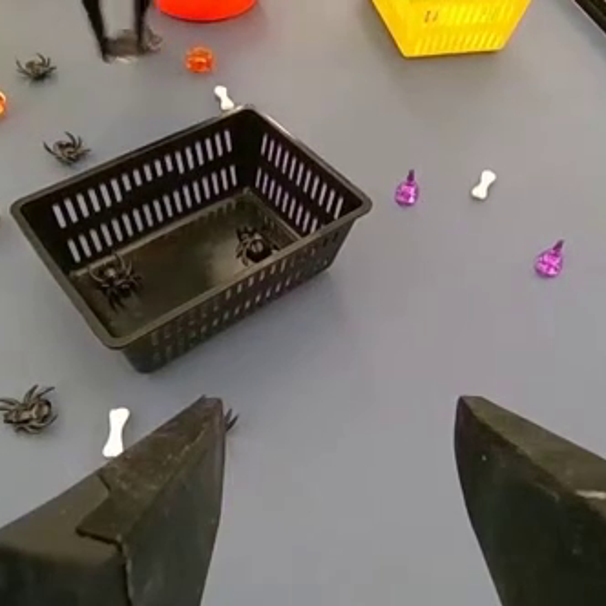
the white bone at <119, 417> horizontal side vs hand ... left
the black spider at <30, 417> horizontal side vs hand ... left
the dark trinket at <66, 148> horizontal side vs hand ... left
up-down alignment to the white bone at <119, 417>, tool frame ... 8.7 centimeters down
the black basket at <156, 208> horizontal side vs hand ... left
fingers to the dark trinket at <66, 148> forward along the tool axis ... 32.6 centimeters
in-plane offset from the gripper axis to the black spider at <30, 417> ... 13.5 centimeters to the left, then 8.6 centimeters down
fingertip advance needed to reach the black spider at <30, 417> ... 15.8 centimeters
